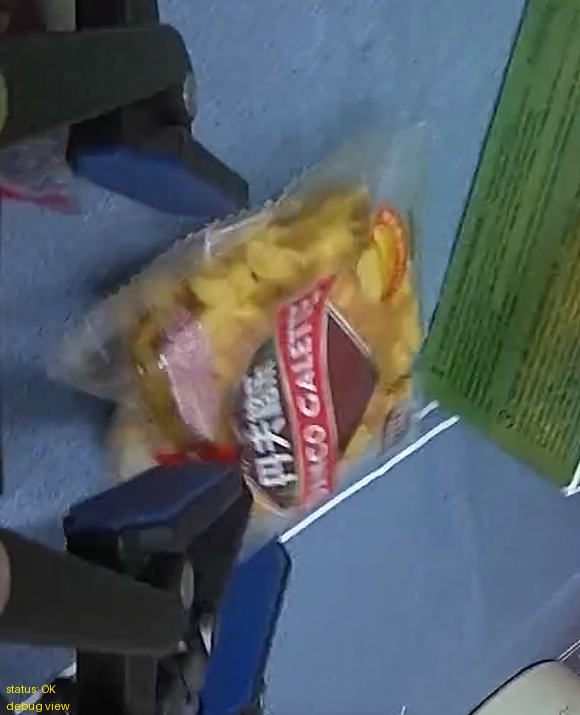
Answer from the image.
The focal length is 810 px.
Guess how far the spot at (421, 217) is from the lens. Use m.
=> Roughly 0.230 m.
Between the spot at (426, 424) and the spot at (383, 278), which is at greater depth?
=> The spot at (426, 424) lies farther out.
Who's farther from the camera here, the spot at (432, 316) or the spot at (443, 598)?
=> The spot at (443, 598) is further.
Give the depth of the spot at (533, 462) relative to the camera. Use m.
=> 0.225 m or so.
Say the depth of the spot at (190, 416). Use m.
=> 0.155 m or so.
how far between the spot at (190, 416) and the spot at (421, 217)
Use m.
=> I'd say 0.108 m.
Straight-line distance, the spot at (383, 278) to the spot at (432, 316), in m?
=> 0.085 m
